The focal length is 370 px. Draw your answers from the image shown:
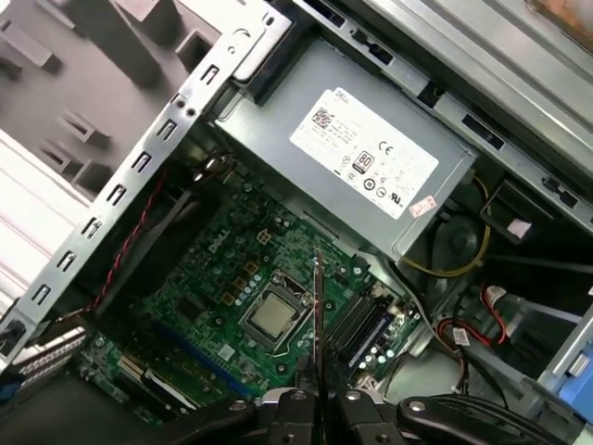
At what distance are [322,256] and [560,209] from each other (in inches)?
7.74

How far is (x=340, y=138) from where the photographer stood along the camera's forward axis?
8.33 inches

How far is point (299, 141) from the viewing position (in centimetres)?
21.1

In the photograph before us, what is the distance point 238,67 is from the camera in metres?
0.199

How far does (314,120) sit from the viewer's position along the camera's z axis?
0.211 meters

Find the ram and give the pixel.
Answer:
[316,320]

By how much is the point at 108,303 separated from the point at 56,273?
0.104ft

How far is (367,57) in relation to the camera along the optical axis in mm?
202

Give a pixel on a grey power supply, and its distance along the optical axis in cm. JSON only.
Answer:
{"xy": [351, 158], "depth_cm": 21.2}

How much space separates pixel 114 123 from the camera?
0.358 meters

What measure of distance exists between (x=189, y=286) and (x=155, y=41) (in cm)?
23.9

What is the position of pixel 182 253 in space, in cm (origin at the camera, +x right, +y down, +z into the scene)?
(-9.1, 2.1, 29.1)

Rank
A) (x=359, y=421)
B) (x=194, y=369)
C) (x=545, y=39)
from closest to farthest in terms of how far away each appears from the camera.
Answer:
1. (x=359, y=421)
2. (x=545, y=39)
3. (x=194, y=369)

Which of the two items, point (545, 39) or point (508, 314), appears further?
point (508, 314)

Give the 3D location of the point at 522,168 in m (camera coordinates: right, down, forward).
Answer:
(0.127, -0.033, 0.204)

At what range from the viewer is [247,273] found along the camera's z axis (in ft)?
1.148

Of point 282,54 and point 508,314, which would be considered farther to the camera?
point 508,314

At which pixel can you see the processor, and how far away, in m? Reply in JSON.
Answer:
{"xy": [272, 315], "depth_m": 0.345}

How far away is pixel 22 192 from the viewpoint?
362 millimetres

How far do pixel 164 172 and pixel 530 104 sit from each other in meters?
0.204
